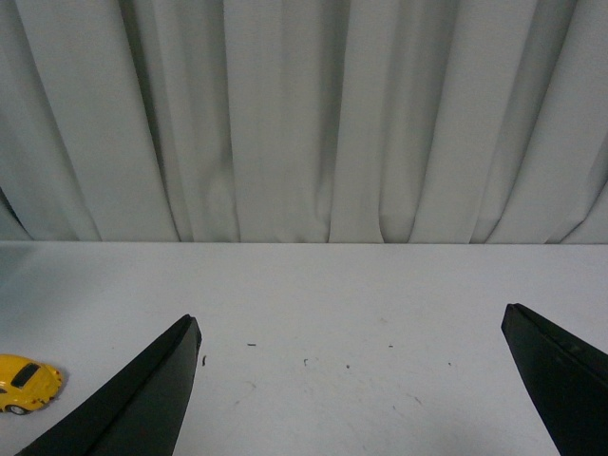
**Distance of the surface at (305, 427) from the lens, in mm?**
about 346 mm

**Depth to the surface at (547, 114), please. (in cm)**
about 46.8 cm

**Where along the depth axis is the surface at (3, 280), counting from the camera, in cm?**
about 53.9 cm

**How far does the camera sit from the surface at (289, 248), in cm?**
about 60.8 cm

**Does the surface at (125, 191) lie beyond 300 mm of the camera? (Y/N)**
Y

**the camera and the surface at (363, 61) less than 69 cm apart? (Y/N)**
Y

